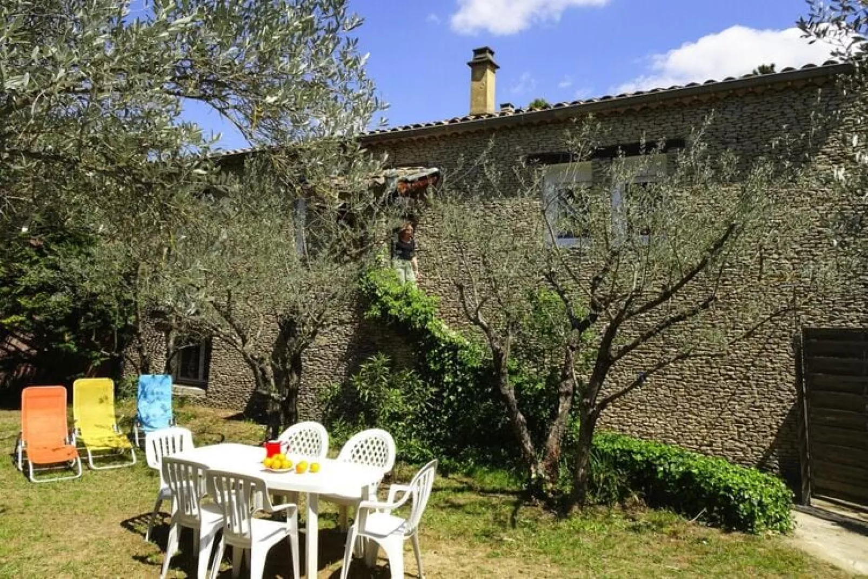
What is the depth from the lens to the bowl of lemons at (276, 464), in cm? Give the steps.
Edge pixels: (262, 462), (293, 462)
True size parallel to the image plane ~ 28.5 cm
Apparent size = 293 - 262 = 31 px
Focal length ~ 600 px
Depth = focal length * true size / apparent size = 600 * 28.5 / 31 = 551.6 cm
